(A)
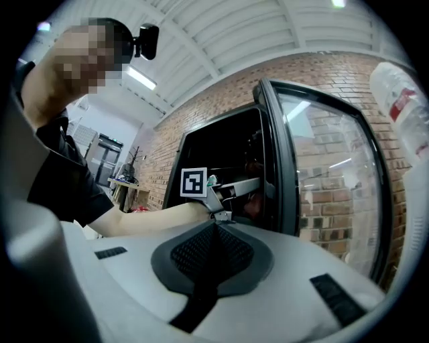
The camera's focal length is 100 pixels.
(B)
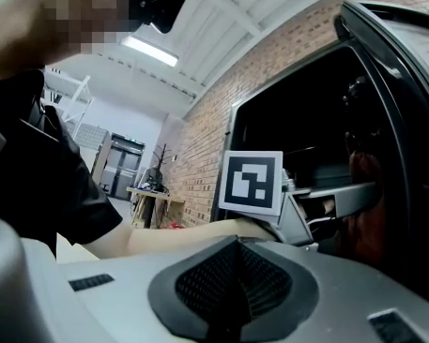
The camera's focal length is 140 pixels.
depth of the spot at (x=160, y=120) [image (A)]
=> About 2.29 m from the camera.
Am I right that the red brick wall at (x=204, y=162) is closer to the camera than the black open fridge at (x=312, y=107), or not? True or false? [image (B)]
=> False
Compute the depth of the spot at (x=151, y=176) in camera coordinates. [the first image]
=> Looks like 1.47 m.
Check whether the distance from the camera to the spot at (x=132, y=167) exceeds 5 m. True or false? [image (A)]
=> False
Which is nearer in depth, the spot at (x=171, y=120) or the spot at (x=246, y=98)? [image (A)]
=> The spot at (x=246, y=98) is the nearer one.
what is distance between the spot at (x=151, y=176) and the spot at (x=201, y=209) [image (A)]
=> About 1.60 m.
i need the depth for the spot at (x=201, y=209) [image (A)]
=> Close to 0.23 m.
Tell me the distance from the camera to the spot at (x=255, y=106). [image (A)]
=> That's 0.25 m.
